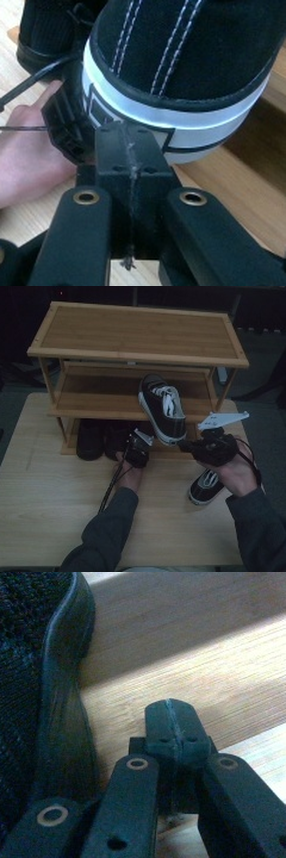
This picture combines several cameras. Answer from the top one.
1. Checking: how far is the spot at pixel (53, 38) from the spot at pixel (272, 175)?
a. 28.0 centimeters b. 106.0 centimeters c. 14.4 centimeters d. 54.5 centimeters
a
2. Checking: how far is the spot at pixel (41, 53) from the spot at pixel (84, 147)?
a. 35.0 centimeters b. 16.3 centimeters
b
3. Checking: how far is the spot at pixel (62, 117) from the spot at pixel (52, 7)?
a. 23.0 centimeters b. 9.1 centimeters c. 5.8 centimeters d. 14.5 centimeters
d
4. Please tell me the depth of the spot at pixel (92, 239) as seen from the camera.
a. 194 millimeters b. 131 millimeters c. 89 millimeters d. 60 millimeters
d
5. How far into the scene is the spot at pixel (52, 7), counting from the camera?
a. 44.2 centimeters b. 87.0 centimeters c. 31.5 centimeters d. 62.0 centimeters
c
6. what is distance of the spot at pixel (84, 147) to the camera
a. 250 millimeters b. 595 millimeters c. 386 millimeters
a
